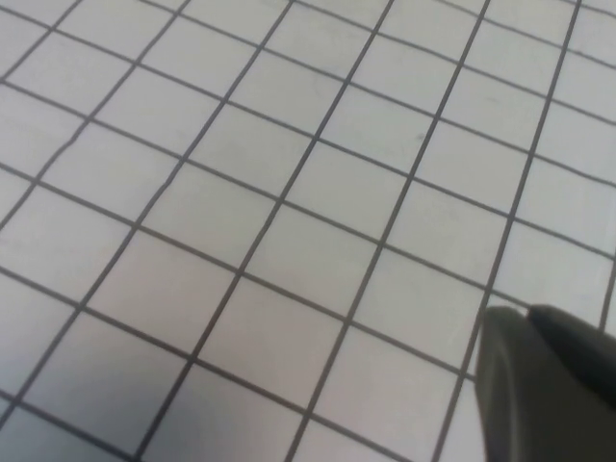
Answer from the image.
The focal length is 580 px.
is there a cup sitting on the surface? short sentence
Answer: No, there's no cup in view.
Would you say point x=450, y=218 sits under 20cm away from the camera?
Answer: nope
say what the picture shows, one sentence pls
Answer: A close, angled view of a pale surface with a dark grid pattern, with a blurry dark shape at the lower right that is probably part of the gripper.
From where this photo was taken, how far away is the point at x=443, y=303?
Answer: 23.9cm
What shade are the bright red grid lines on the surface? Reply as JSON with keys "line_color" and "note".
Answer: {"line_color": "dark grey or black", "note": "the grid lines are not red"}
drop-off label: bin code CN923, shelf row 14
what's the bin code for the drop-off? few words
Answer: Bin code CN923
